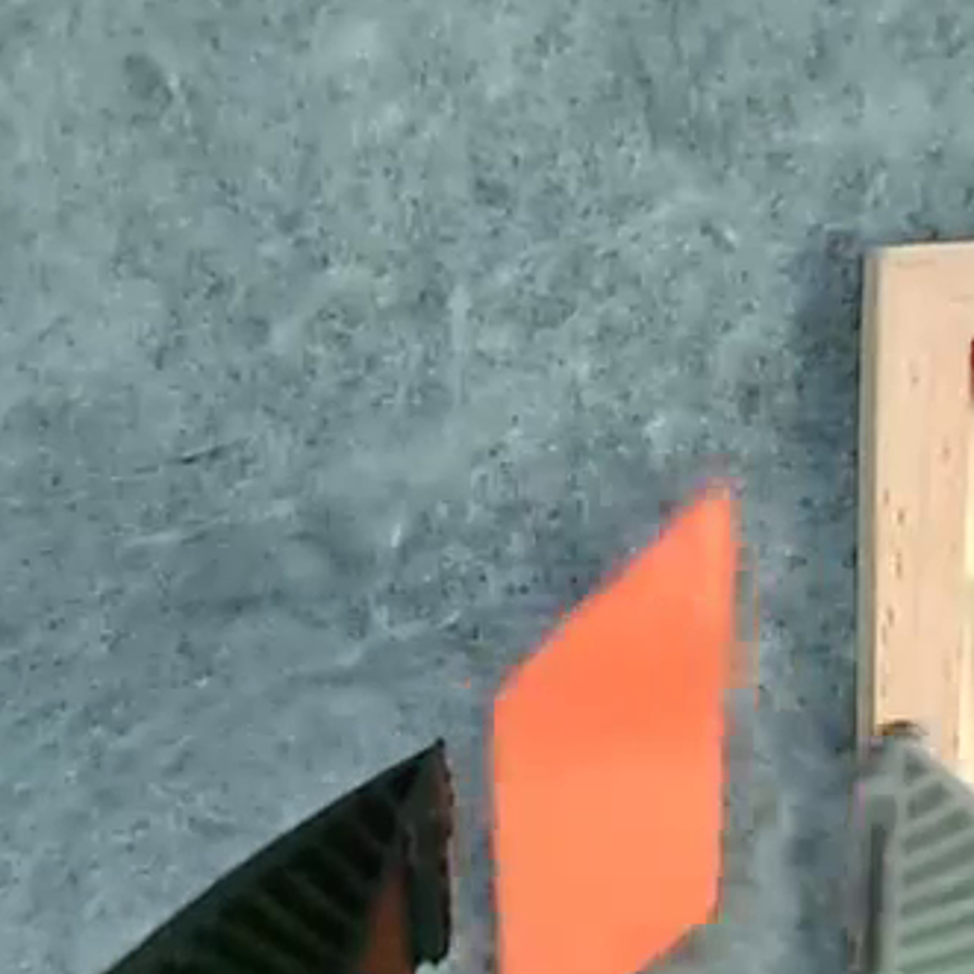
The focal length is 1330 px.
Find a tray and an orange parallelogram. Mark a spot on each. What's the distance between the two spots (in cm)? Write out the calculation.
Tray: pixel (913, 510), depth ≈ 13.9 cm
Orange parallelogram: pixel (607, 804), depth ≈ 15.4 cm
Difference across the image ≈ 4.5 cm
Depth difference = 15.4 - 13.9 = 1.5 cm
Straight-line distance = sqrt(difference across the image^2 + depth difference^2) = sqrt(4.5^2 + 1.5^2) = 4.7 cm
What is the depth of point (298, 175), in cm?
14.1
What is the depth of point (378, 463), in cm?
14.9
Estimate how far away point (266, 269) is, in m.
0.144
